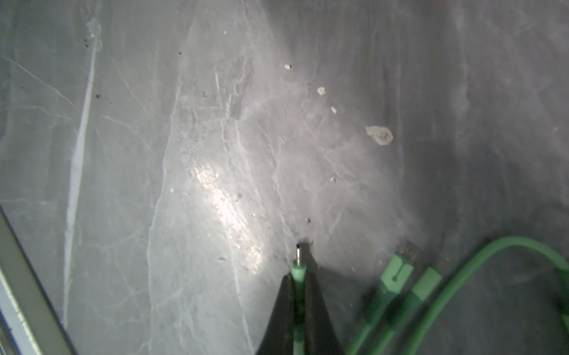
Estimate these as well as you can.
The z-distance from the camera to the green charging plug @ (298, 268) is 8.9 centimeters.
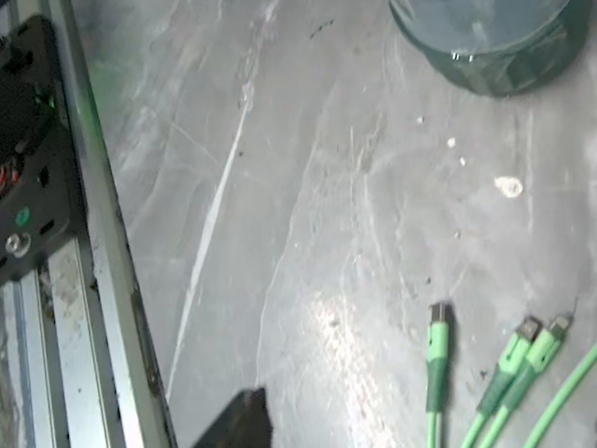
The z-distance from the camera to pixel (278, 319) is 27.9 centimeters.
